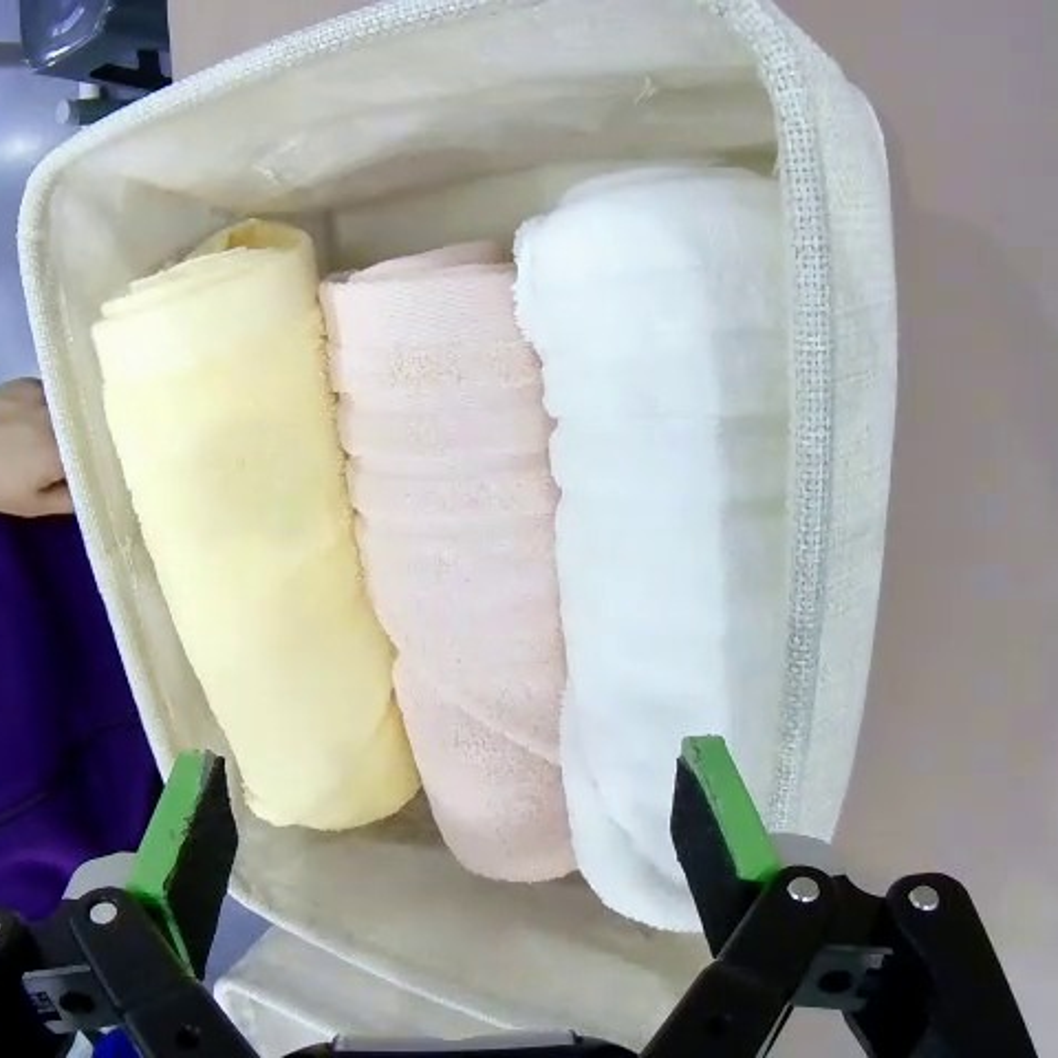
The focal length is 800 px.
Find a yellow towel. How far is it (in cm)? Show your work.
Location: (256, 541)
Opposite edges: (151, 553), (354, 513)
Span in pixels = sqrt((354 - 151)^2 + (553 - 513)^2) = 207 px
Physical span ≈ 6.7 cm
Depth = focal length * physical span / span in pixels = 800 * 6.7 / 207 = 25.9 cm
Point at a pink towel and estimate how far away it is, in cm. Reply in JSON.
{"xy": [446, 532], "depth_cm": 22.9}
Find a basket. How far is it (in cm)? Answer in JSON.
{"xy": [827, 400], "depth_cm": 11.7}
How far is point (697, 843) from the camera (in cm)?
11.7
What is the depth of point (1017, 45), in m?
0.15
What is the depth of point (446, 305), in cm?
21.3
